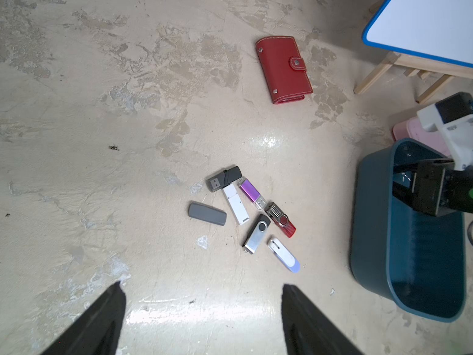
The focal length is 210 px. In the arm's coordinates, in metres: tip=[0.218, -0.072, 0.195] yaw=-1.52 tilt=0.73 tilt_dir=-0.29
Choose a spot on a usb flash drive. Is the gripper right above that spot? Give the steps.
Usb flash drive: at (248, 188)
Spot straight below the gripper: (166, 251)
Error right in the picture ≈ 0.116 m
Error up in the picture ≈ 0.082 m
Picture right, in the arm's axes = (cos(yaw), sin(yaw)) = (cos(-1.52), sin(-1.52)) = (0.051, -0.999)
Picture up, in the arm's axes = (-sin(yaw), cos(yaw)) = (0.999, 0.051)
Move = error right × picture right + error up × picture up = 0.116 × (0.051, -0.999) + 0.082 × (0.999, 0.051) = (0.088, -0.112) m
Goal = tip + move = (0.218, -0.072) + (0.088, -0.112) = (0.306, -0.184) m
Length of the move = √(0.088² + (-0.112)²) = 0.142 m
Lined up (within 0.02 m)? 0.142 ≥ 0.02, so no
